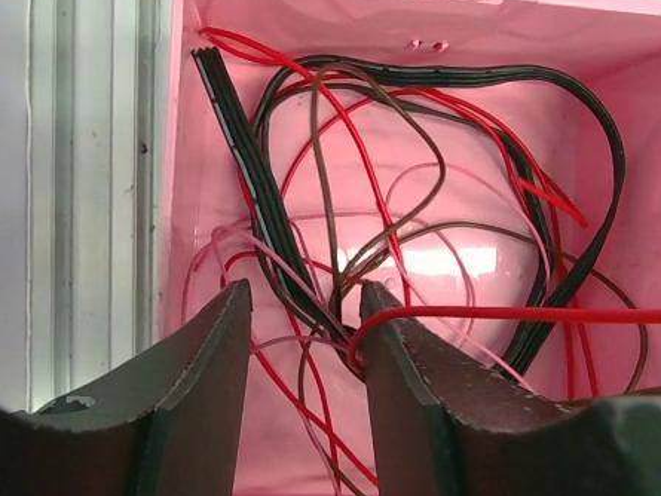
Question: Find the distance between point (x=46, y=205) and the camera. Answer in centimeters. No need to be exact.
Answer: 26 cm.

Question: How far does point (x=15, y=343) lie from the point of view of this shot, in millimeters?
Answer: 250 mm.

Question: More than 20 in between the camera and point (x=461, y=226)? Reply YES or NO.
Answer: NO.

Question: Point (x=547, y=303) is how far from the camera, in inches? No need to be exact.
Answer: 9 in.

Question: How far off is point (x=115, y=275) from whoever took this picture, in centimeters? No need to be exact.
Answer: 26 cm.

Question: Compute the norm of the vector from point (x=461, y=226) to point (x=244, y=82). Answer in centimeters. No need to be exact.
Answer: 10 cm.

